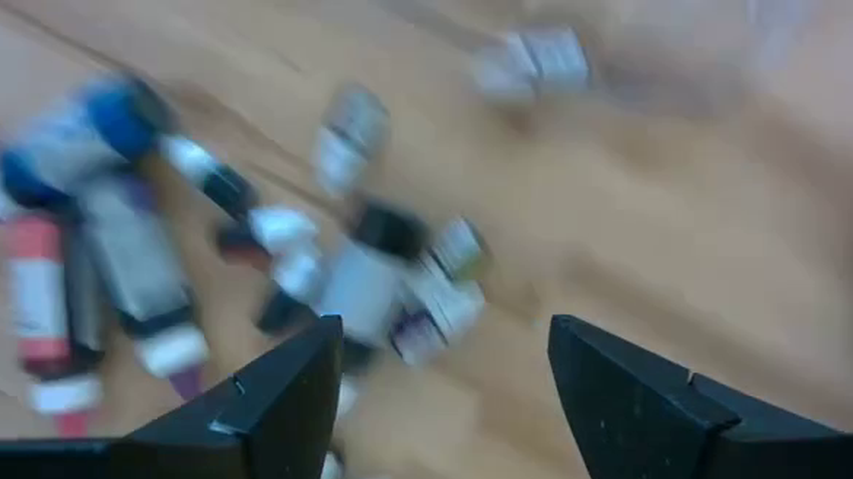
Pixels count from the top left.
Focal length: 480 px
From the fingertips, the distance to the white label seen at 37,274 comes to 21.5 cm.
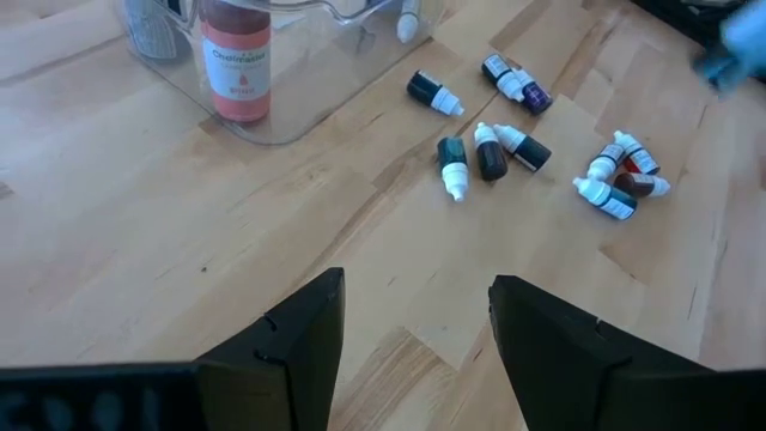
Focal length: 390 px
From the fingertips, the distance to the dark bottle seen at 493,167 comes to 18.9 cm.
